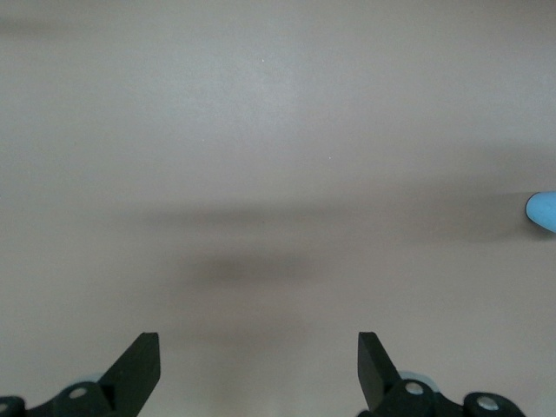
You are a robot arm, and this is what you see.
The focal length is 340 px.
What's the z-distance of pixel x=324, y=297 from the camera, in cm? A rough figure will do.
59 cm
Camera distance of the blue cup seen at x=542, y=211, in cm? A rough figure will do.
55 cm
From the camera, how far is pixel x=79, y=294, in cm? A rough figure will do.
54 cm
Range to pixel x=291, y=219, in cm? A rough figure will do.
55 cm
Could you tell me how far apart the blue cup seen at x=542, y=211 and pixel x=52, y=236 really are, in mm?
786 mm
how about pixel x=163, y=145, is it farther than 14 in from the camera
Yes
